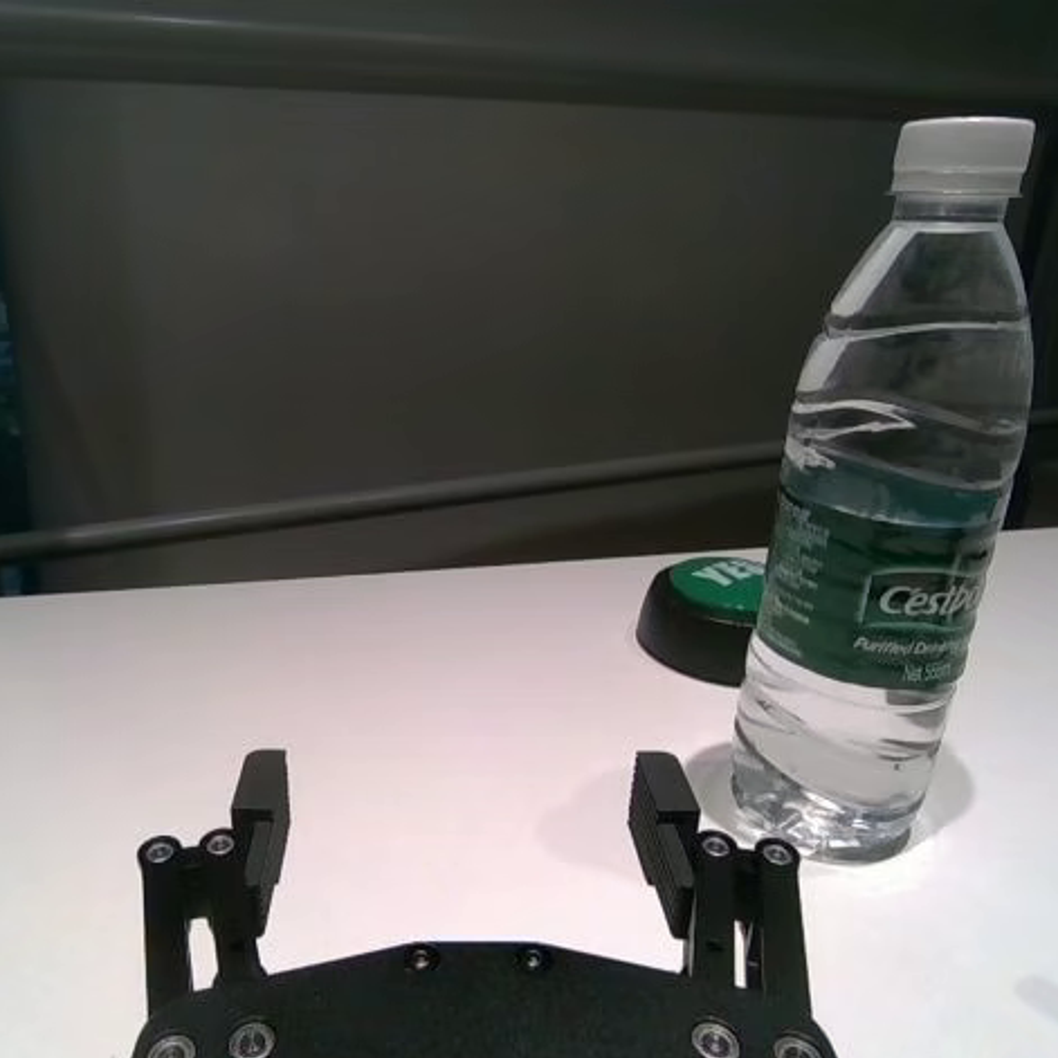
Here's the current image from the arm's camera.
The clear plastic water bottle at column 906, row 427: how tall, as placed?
222 mm
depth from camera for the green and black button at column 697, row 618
407 mm
